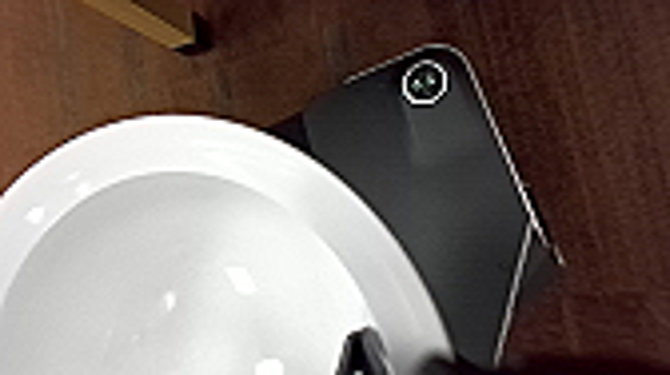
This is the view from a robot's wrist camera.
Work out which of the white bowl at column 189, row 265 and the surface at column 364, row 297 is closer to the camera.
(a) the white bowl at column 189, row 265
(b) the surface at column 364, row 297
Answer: (b) the surface at column 364, row 297
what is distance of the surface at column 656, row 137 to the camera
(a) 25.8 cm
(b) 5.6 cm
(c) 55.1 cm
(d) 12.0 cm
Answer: (c) 55.1 cm
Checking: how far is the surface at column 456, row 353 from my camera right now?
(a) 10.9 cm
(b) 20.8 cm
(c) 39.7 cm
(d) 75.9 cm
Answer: (c) 39.7 cm
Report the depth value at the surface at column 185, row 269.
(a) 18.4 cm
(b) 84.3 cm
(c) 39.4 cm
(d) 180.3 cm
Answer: (a) 18.4 cm
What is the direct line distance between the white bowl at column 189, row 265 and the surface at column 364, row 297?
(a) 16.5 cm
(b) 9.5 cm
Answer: (b) 9.5 cm
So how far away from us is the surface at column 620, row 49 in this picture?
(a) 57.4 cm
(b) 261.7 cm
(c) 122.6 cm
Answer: (a) 57.4 cm
